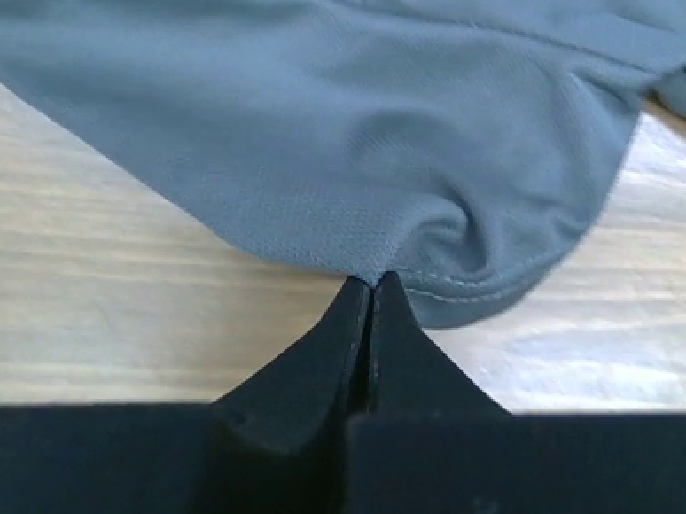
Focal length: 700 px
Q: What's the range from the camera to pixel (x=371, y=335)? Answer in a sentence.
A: It's 4.3 inches away.
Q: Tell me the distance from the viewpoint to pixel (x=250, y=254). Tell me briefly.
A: 7.6 inches from the camera.
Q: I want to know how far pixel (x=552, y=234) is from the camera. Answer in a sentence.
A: It's 7.6 inches away.
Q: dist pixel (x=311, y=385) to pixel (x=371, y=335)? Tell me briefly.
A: approx 0.9 inches
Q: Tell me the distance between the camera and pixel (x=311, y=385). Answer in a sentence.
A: I'd estimate 3.5 inches.
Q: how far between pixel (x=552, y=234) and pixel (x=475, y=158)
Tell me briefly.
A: About 1.2 inches apart.
